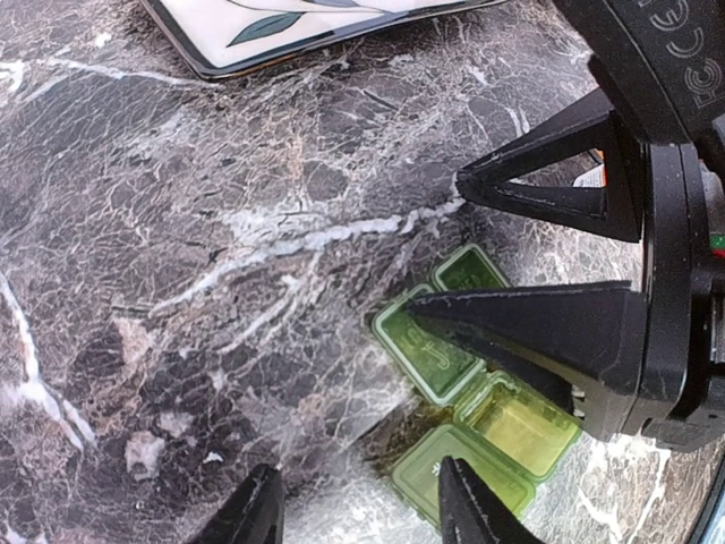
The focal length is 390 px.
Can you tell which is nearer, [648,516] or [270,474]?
[270,474]

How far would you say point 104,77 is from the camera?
118mm

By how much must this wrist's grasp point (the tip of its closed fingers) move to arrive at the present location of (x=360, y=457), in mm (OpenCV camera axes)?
(0, 8, 30)

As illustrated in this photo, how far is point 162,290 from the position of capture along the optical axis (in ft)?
0.370

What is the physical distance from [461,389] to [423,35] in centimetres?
17.2

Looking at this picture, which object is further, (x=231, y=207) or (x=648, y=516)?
(x=648, y=516)

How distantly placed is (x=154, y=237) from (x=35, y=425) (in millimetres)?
75

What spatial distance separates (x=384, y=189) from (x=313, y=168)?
2.9cm

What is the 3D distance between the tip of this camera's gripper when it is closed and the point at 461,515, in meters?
0.031

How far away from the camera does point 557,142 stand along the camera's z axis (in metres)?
0.111

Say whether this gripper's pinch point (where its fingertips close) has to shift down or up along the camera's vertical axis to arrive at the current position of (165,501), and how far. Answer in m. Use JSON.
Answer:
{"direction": "down", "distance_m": 0.018}

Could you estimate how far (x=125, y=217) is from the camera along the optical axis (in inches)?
4.45

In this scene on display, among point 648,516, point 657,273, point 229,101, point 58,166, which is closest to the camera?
point 657,273

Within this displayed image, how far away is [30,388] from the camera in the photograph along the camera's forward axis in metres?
0.091

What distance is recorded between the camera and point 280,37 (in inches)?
5.00

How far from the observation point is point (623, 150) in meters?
0.101

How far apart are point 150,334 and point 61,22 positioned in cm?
14.8

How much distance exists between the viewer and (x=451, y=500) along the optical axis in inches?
3.07

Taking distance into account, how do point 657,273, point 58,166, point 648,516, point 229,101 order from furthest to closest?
point 648,516 > point 229,101 > point 58,166 > point 657,273

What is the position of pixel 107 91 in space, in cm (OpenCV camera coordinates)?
(-9.5, -7.0, 11.8)

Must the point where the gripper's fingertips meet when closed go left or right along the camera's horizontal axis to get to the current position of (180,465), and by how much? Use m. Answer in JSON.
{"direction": "left", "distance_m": 0.056}

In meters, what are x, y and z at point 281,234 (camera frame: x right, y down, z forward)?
(-0.024, -0.013, 0.130)

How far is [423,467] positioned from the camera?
107 millimetres

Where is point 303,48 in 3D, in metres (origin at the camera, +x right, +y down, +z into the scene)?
(-0.018, -0.083, 0.126)

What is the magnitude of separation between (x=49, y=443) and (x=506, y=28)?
0.312 meters

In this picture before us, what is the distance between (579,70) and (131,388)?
1.060 ft

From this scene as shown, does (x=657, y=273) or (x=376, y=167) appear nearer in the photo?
(x=657, y=273)
